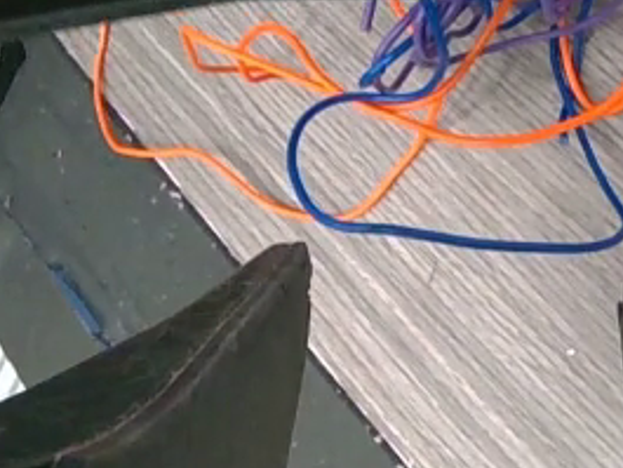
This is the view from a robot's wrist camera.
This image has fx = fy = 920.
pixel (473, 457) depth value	23.1 centimetres
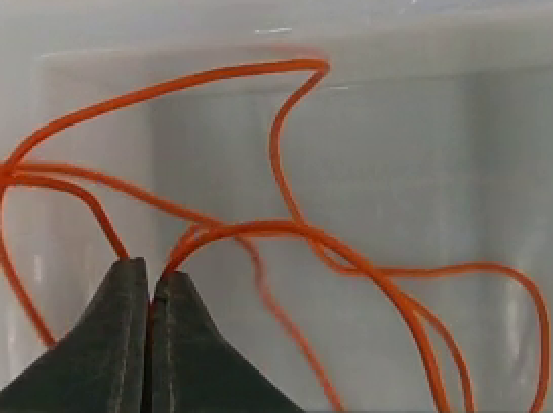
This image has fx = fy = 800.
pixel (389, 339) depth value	19.8 centimetres
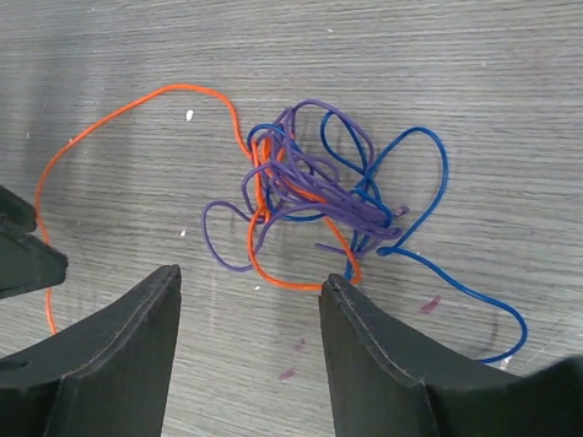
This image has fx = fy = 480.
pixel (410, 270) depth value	21.0 centimetres
